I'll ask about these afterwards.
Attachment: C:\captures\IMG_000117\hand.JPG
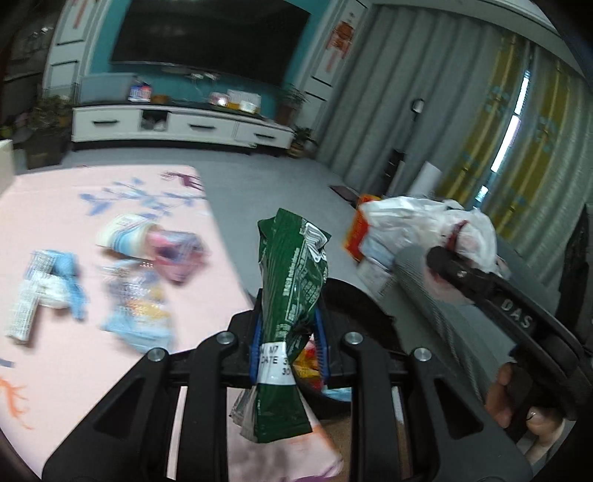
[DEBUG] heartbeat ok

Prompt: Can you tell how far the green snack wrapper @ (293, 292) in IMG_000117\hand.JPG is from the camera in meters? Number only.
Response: 0.1

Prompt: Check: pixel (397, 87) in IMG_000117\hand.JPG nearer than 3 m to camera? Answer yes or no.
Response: yes

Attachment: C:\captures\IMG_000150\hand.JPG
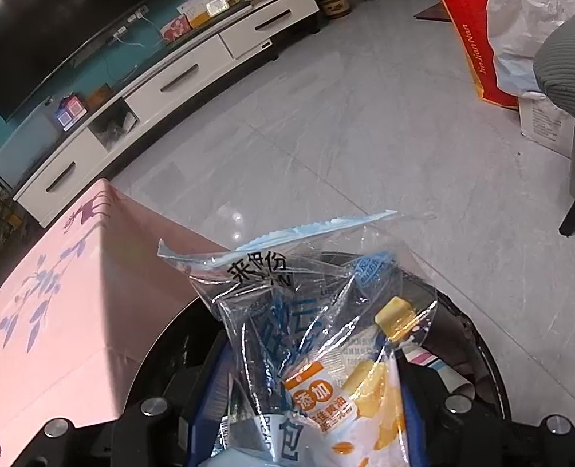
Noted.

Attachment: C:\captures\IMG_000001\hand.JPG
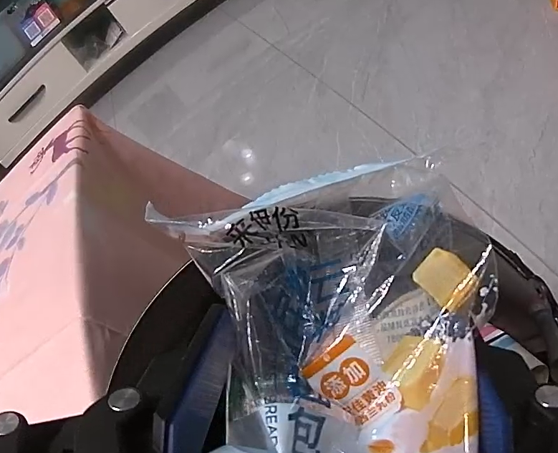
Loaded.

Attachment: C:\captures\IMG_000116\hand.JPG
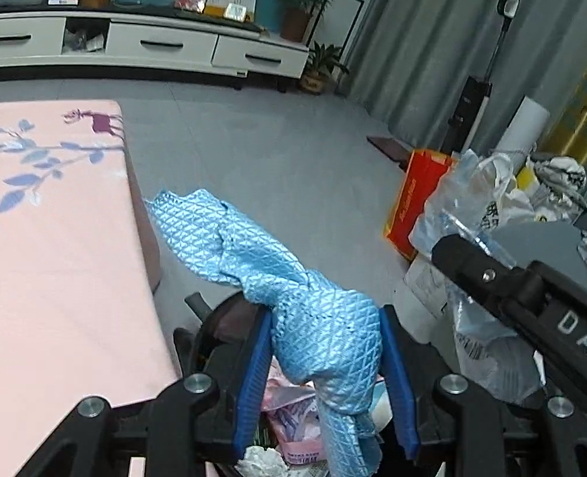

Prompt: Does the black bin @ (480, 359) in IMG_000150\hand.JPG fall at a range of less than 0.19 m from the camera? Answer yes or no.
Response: yes

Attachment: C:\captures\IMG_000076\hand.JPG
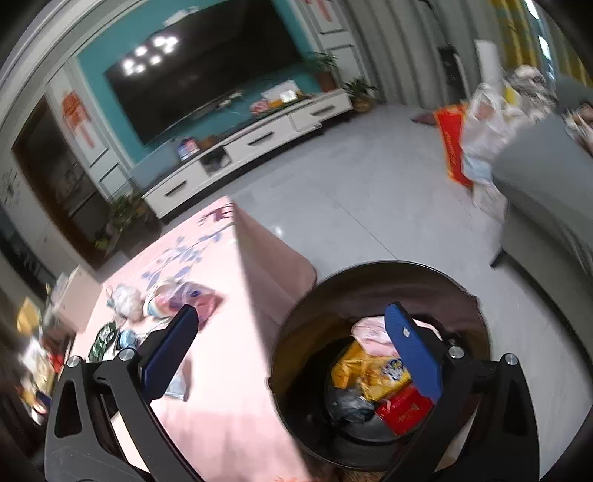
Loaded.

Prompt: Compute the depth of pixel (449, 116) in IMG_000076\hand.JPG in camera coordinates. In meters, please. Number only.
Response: 0.6

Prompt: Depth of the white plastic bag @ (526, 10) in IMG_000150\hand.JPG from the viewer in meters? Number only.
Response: 0.4

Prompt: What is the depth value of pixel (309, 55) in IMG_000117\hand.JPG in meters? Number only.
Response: 1.8

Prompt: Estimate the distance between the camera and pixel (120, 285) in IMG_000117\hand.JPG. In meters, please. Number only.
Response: 0.2

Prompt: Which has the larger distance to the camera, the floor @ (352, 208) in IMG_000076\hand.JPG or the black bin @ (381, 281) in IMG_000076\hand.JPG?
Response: floor

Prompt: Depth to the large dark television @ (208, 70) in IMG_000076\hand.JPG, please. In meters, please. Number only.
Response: 1.5

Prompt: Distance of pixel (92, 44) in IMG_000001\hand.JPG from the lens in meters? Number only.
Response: 1.6

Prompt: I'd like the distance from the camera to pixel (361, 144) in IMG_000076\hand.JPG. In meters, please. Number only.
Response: 1.5

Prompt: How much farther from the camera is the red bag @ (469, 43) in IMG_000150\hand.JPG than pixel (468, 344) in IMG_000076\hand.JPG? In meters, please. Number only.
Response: 0.6

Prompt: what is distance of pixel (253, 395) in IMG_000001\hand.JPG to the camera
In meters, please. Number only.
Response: 0.1

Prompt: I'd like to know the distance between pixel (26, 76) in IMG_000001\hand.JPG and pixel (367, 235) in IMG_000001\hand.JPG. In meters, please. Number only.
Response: 1.9

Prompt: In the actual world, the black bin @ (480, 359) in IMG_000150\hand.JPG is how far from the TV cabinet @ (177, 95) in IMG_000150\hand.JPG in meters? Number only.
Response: 1.9

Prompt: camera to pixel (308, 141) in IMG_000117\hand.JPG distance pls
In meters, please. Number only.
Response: 2.5

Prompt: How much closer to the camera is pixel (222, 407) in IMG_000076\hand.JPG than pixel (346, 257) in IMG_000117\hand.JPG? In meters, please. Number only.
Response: 1.1

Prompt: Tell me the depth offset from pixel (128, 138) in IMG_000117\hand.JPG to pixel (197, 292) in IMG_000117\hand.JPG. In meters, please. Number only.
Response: -1.0

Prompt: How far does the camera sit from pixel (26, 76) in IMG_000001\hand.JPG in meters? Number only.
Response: 1.6

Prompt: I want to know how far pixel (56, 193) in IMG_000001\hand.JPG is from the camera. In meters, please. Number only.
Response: 0.4

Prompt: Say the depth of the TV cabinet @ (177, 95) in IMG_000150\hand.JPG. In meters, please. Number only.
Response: 1.7

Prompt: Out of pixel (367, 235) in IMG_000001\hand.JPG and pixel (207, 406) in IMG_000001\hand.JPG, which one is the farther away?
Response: pixel (367, 235) in IMG_000001\hand.JPG

